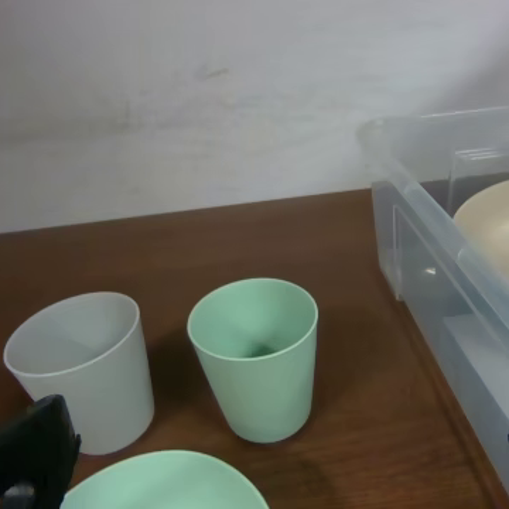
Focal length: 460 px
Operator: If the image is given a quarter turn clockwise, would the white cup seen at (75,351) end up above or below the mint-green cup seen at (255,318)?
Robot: Above.
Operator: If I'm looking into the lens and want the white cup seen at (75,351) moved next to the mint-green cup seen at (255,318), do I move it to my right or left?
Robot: Left.
